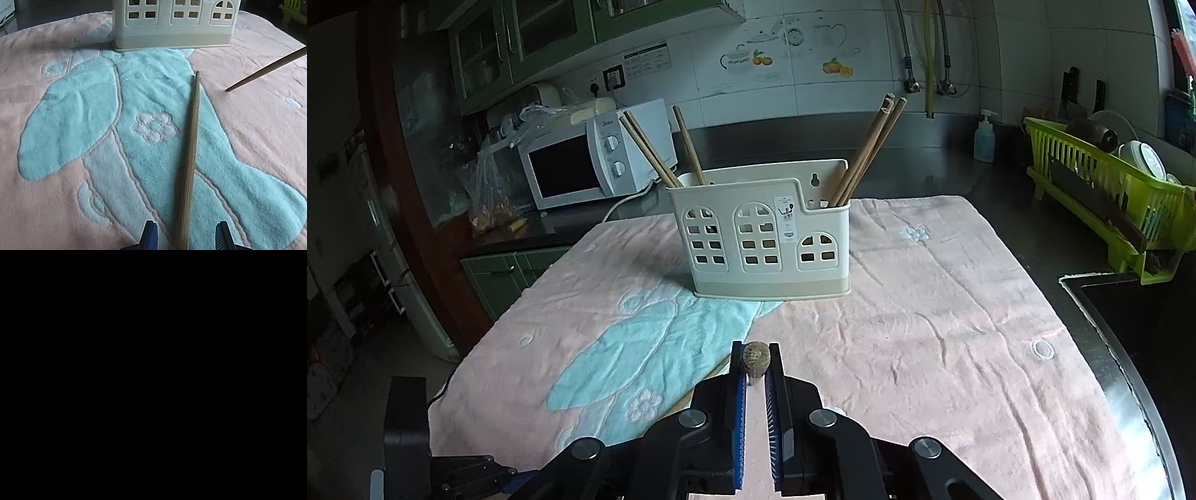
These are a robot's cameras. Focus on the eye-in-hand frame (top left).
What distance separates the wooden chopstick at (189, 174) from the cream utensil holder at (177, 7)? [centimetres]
24.3cm
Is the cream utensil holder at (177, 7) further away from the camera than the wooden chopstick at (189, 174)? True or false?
true
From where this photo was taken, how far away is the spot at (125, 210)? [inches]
5.5in
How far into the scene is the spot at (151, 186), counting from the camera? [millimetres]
155mm
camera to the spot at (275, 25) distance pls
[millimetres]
668mm
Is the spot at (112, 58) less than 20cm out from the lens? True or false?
false
